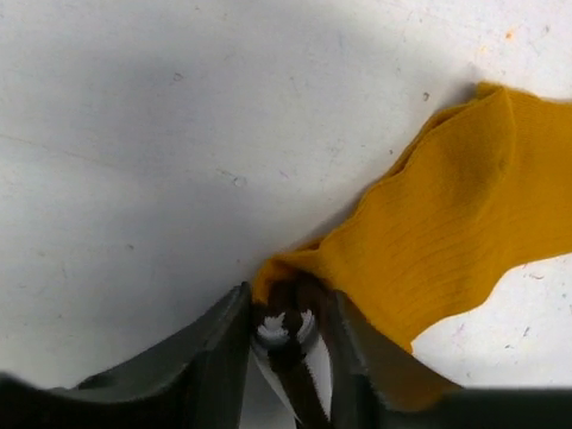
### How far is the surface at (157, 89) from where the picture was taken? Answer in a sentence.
In camera coordinates, the surface at (157, 89) has a depth of 123 millimeters.

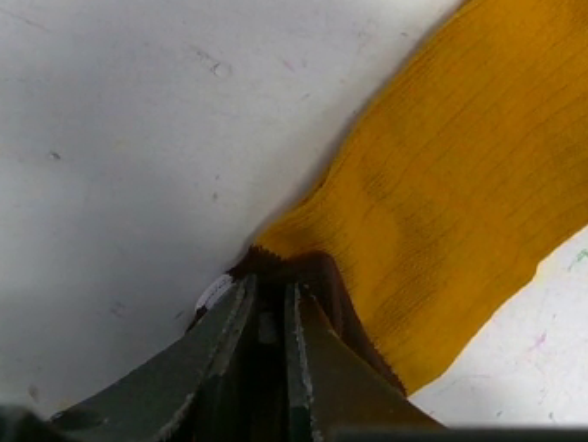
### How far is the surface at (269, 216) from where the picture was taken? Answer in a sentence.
In camera coordinates, the surface at (269, 216) has a depth of 153 millimeters.

